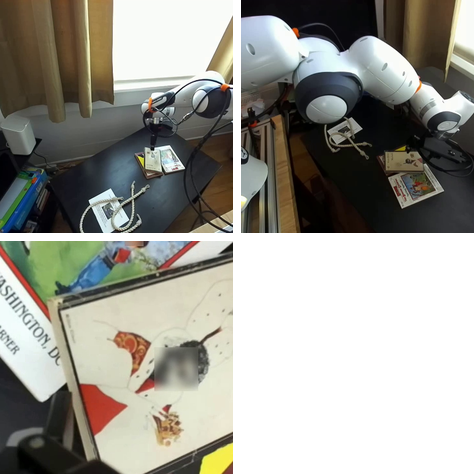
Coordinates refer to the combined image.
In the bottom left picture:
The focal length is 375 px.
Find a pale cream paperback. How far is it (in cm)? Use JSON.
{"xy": [195, 356], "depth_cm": 20.8}
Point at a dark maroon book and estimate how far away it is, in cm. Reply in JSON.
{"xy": [225, 460], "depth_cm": 25.3}
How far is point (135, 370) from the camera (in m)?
0.195
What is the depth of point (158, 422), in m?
0.206
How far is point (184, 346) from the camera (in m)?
0.204
